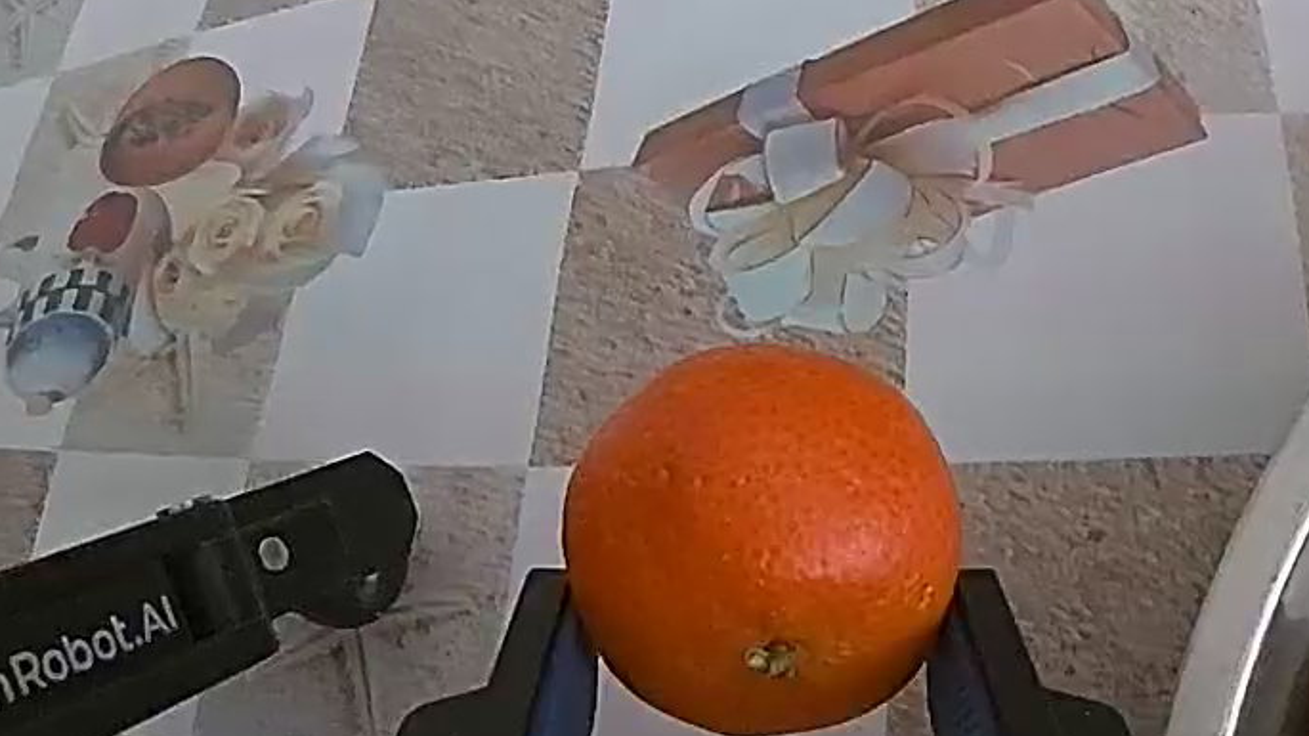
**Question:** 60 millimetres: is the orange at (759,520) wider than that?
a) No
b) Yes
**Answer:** a

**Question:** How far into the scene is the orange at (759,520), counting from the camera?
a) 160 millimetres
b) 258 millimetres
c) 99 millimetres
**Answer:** c

